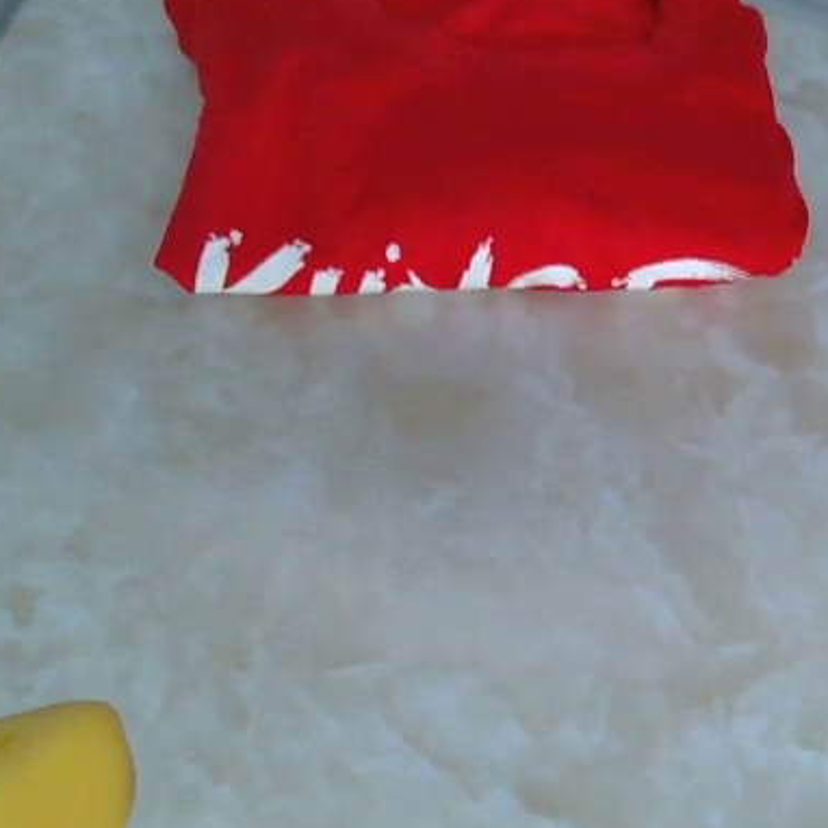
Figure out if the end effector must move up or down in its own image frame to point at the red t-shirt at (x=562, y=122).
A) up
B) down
A) up
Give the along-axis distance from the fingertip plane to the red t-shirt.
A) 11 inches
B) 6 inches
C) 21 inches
A) 11 inches
